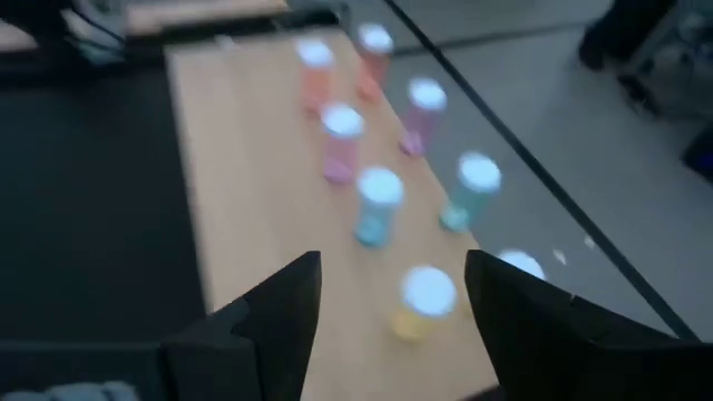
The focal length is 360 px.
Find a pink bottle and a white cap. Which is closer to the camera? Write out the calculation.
Pink bottle: at (342, 121), depth ≈ 25.3 cm
White cap: at (429, 287), depth ≈ 18.6 cm
Depths: 18.6 < 25.3
Answer: white cap
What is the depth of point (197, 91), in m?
0.345
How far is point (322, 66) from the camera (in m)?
0.296
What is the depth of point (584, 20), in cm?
263.1
